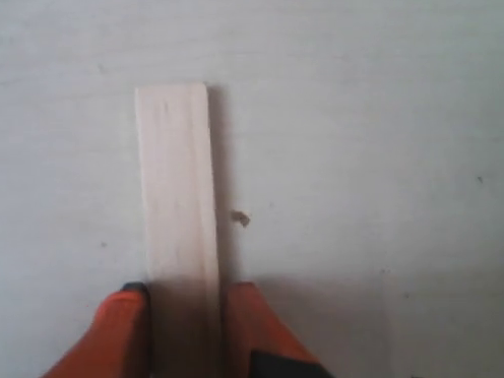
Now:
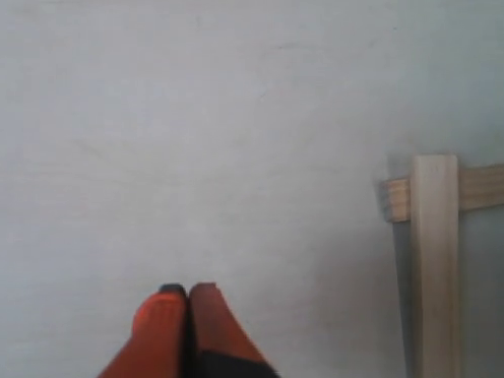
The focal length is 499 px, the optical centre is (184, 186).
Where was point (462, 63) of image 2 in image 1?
out of view
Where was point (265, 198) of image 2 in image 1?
out of view
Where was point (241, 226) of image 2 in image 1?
out of view
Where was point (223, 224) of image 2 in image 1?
out of view
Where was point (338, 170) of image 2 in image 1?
out of view
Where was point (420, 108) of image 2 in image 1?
out of view
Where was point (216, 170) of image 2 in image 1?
out of view
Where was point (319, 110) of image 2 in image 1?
out of view
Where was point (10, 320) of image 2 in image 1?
out of view
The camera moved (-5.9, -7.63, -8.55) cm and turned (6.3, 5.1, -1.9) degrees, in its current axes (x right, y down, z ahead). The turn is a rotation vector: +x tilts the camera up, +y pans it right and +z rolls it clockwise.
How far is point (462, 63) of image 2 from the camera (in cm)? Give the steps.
Same point in image 1: out of view, so can't triangulate
Depth by eye: about 23.5 cm
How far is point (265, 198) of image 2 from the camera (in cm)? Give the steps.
Same point in image 1: out of view, so can't triangulate
Depth by eye: about 21.5 cm
